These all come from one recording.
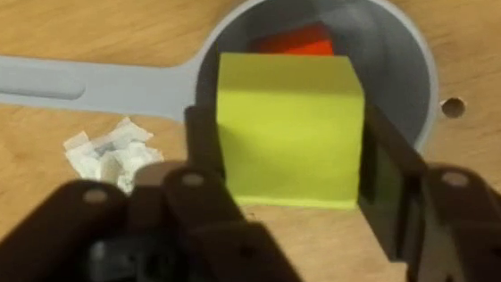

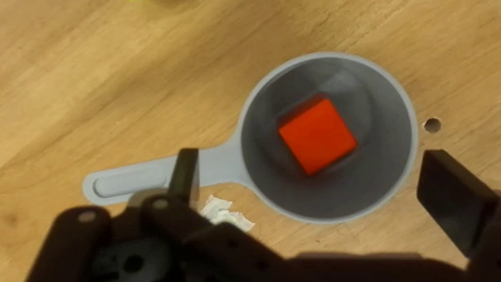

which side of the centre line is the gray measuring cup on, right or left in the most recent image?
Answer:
right
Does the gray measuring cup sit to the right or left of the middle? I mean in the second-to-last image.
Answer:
left
